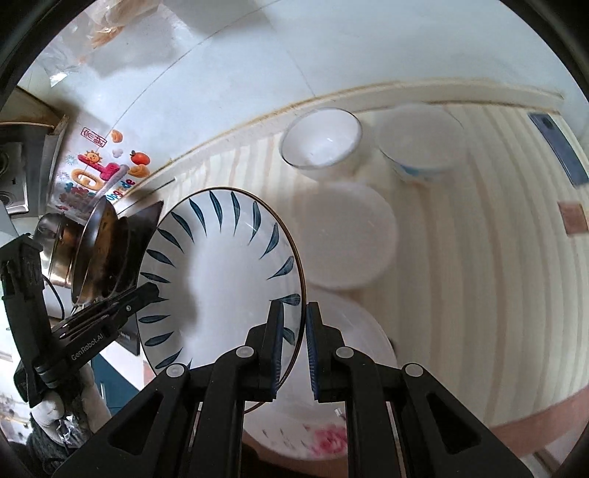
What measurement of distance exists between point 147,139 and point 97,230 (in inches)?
8.94

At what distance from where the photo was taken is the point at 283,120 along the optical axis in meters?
0.35

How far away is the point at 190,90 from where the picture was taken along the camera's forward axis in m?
0.28

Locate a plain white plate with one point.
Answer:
(350, 239)

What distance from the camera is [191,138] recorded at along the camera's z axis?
402 mm

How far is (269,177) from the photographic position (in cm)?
35.6

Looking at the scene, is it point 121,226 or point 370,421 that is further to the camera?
point 121,226

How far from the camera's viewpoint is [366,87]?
27.5 cm

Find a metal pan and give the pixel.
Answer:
(87, 254)

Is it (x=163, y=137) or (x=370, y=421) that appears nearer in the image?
(x=370, y=421)

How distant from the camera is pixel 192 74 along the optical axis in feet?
0.83

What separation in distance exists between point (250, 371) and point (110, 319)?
0.15m

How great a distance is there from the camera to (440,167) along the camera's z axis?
0.18 m

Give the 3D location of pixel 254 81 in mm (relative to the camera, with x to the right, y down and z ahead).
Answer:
(-60, -264, 281)

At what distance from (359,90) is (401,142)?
0.508 ft

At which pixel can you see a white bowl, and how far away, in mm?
[321, 142], 312 mm

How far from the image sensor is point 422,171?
190 millimetres

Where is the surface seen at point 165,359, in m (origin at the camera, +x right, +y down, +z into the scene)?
(-0.120, 0.104, 0.173)

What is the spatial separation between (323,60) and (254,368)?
1.184 ft

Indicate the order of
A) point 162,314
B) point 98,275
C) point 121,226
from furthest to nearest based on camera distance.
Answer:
point 121,226 > point 98,275 > point 162,314
